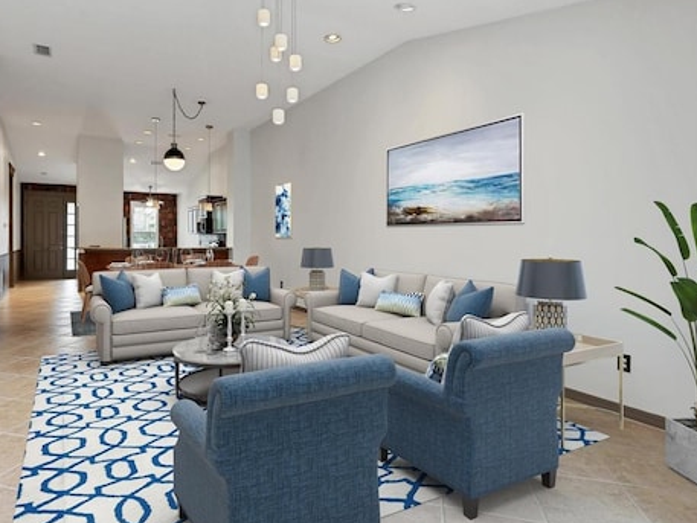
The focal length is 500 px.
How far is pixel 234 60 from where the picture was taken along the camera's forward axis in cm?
572

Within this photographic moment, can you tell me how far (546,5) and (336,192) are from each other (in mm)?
3447

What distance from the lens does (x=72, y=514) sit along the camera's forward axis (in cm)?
226

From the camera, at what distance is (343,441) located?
1.87 m

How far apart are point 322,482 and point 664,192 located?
10.3 feet

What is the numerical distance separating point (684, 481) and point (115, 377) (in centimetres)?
416

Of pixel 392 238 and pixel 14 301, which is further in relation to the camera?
pixel 14 301

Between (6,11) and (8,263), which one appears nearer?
(6,11)

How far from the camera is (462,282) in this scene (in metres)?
4.69

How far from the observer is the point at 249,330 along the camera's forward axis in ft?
16.4

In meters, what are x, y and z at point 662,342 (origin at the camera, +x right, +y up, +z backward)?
(2.15, -0.55, -3.70)

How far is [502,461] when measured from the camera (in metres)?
2.45

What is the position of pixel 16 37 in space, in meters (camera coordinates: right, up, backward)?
(-3.46, 2.33, -4.88)

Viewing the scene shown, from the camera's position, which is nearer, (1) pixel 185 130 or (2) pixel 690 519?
(2) pixel 690 519

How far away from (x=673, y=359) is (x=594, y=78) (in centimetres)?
211

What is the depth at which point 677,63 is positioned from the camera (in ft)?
11.6

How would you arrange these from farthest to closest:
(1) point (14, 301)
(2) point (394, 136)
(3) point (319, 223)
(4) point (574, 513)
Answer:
(1) point (14, 301) > (3) point (319, 223) > (2) point (394, 136) > (4) point (574, 513)

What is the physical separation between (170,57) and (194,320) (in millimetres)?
3000

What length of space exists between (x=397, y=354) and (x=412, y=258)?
1.56 metres

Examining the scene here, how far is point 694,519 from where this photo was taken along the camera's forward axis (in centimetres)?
254

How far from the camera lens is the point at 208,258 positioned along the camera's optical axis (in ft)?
32.9

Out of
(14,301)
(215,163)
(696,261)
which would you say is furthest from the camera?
(215,163)

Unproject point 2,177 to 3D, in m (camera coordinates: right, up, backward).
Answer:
(-5.88, 1.42, -8.01)
